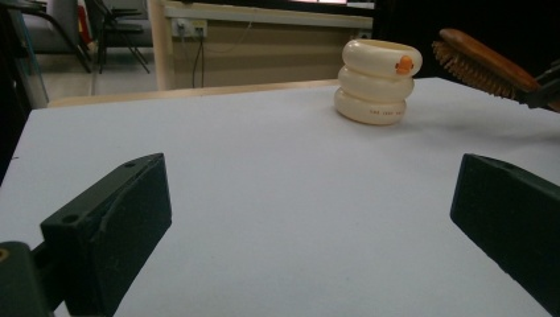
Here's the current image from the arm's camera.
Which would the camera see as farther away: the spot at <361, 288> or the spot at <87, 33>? The spot at <87, 33>, I'd say.
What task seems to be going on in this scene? tabletop object manipulation
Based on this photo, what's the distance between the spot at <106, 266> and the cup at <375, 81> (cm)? About 36.4 centimeters apart.
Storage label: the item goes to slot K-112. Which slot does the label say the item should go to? K-112
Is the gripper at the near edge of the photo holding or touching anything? No, its jaws are open with nothing between them.
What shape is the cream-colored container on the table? It is round, with a body that looks like stacked rings.
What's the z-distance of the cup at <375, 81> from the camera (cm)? It's about 36.5 centimeters away.
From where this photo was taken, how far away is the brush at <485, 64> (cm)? Around 35.0 centimeters.
